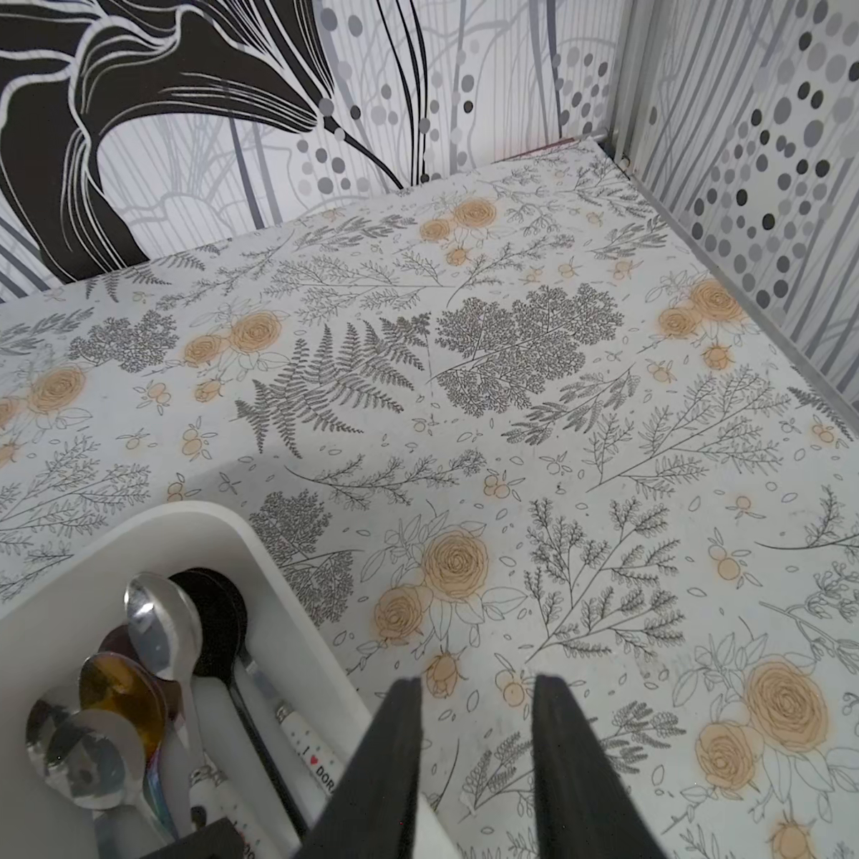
Estimate depth: the black spoon near 222,615. Give it in metres. No need to be exact.
0.26 metres
Looking at the image, how far left or right of the fingertips is the black spoon near 222,615 (metres)? No need to be exact.
left 0.14 metres
